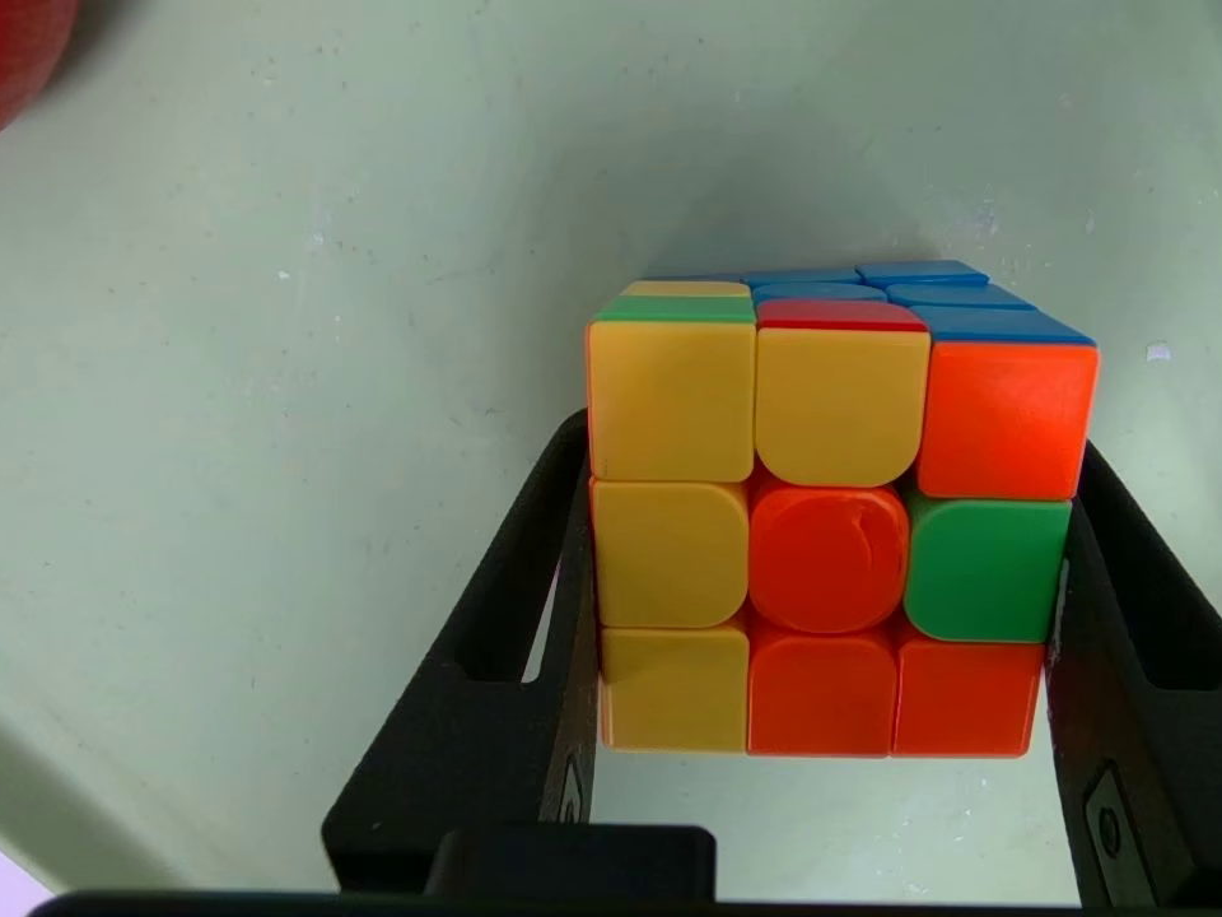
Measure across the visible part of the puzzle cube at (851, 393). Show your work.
Real size ≈ 2.0 cm
Endpoints: (756, 390), (924, 396)
Size in the image = √((924 - 756)² + (396 - 390)²) = 168 px
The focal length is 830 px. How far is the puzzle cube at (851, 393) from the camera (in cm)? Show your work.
Depth = focal length × real size / size in the image = 830 × 2.0 / 168 = 9.9 cm
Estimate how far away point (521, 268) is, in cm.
14.0
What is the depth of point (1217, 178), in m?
0.144
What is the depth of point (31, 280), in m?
0.134
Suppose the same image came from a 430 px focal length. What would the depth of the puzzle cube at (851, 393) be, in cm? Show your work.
Depth = focal length × real size / size in the image = 430 × 2.0 / 168 = 5.1 cm
